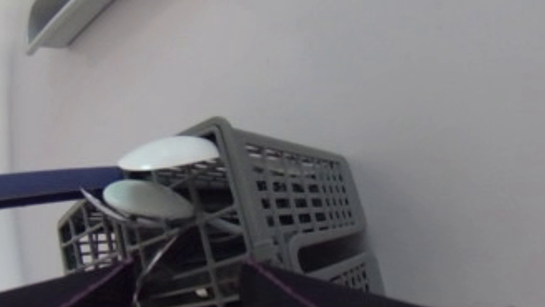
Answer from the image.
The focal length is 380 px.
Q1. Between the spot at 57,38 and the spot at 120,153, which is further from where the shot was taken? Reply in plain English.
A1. Looks like the spot at 57,38.

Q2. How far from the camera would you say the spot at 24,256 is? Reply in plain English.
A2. Its depth is about 0.512 m.

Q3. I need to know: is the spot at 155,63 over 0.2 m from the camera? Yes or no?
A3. yes

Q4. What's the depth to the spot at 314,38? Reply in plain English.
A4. Maybe 0.253 m.

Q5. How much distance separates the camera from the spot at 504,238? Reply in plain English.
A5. I'd estimate 0.177 m.

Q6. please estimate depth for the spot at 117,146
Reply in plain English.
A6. Roughly 0.373 m from the viewpoint.

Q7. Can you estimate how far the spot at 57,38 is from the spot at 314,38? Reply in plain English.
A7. 0.367 m or so.

